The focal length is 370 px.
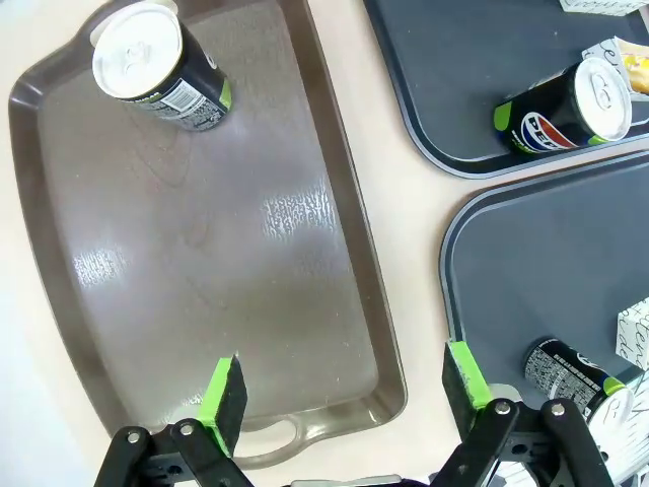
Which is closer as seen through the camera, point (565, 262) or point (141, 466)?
point (141, 466)

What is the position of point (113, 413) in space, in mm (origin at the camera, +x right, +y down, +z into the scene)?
(-214, 148, 292)

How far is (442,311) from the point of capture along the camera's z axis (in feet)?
0.987

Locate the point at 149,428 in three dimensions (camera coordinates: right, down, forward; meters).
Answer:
(-0.183, 0.167, 0.310)

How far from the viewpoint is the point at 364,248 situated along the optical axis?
0.273 m

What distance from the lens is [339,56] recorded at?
254 millimetres

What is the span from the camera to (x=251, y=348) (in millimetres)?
295

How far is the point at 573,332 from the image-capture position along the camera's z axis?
313 mm

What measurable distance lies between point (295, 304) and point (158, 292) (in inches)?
4.56

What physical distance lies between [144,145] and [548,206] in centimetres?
34.6

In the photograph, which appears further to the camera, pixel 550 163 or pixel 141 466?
pixel 550 163

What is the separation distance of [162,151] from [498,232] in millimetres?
282

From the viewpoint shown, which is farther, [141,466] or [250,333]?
[250,333]

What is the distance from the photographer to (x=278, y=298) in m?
0.287

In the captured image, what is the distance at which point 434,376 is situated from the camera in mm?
313

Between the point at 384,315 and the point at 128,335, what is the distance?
0.736ft

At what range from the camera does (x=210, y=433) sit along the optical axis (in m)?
0.094

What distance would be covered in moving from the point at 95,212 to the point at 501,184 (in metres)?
0.343

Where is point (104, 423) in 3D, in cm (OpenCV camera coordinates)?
(-21.8, 15.5, 28.1)

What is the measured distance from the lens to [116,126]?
0.251 metres

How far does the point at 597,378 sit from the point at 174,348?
34.9 cm
